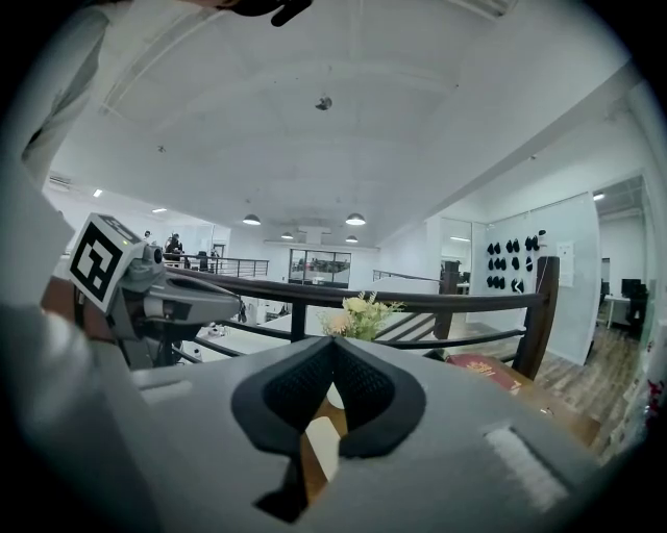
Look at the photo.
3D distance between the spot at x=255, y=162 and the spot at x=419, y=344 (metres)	4.17
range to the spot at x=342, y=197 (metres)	4.40
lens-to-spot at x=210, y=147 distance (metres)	2.37
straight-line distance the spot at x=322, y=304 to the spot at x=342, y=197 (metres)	4.31
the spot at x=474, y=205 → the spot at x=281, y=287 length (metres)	4.20
